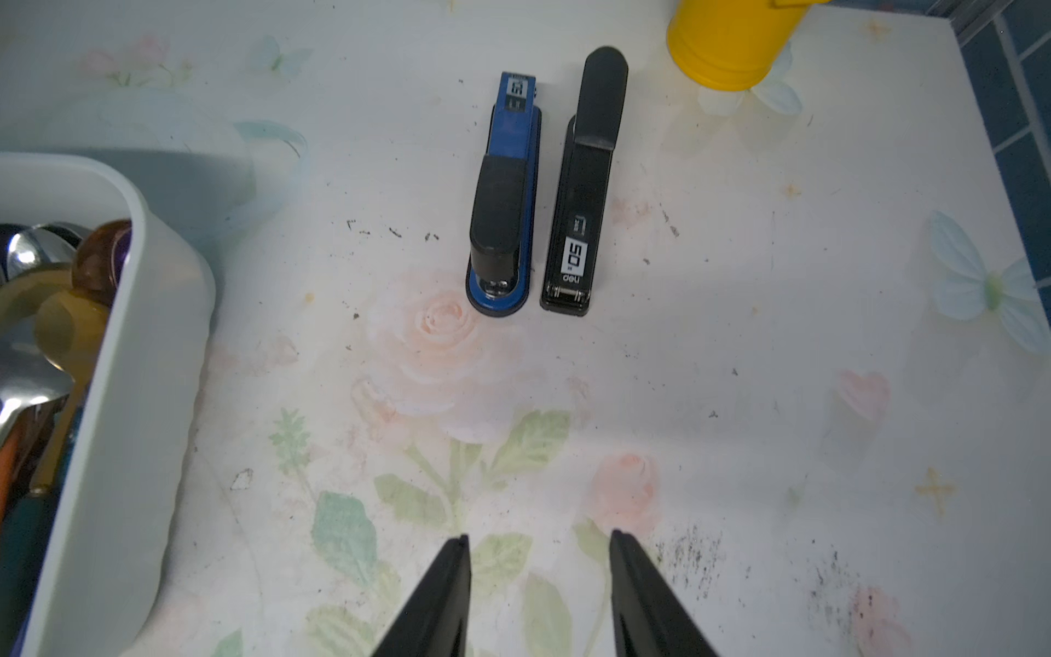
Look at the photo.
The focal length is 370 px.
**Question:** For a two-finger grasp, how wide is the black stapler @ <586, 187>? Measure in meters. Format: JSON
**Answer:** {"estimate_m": 0.030}

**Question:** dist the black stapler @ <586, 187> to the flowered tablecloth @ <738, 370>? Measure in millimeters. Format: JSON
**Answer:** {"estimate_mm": 150}

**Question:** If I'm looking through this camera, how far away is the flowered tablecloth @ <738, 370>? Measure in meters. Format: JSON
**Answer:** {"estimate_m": 0.246}

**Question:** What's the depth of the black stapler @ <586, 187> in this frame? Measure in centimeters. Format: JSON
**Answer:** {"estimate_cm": 22.2}

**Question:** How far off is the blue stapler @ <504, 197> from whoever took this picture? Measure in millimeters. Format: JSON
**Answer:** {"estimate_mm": 205}

